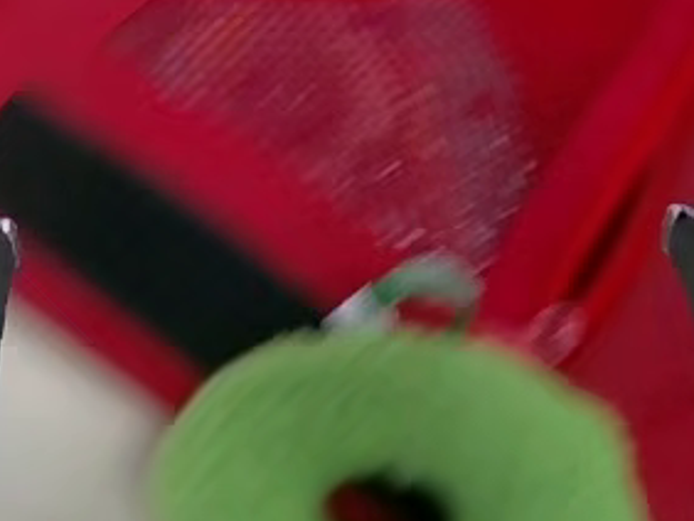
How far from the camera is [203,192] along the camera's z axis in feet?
0.574

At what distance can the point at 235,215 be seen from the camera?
0.174 m

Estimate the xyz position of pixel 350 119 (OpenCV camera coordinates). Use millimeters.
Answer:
(1, -29, 194)

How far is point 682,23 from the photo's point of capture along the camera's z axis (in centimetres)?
22.7

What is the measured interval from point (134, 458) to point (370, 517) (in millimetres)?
39

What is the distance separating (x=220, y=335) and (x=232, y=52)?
0.067 metres

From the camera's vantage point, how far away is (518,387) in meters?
0.145

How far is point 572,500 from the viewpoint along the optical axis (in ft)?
0.456

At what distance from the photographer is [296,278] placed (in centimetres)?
16.9

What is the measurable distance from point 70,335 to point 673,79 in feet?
0.455

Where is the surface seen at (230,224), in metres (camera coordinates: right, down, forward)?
(-0.021, -0.006, 0.172)

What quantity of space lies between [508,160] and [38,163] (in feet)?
0.301

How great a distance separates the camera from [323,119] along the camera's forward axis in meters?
0.192

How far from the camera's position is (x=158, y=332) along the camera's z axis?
0.159 meters

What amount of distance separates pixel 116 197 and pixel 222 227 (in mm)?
20

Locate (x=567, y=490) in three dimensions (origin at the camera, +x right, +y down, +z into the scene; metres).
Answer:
(0.030, 0.031, 0.139)

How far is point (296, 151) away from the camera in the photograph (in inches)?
7.31
